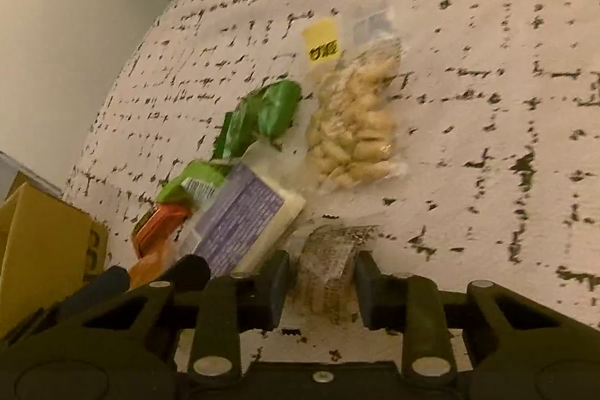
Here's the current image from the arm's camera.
The actual length of the green packet seen at [267, 111] is close to 6.2 centimeters.
Of the two, the patterned cloth seen at [552, 107] and the green packet seen at [267, 111], the one nearest the camera is the patterned cloth.
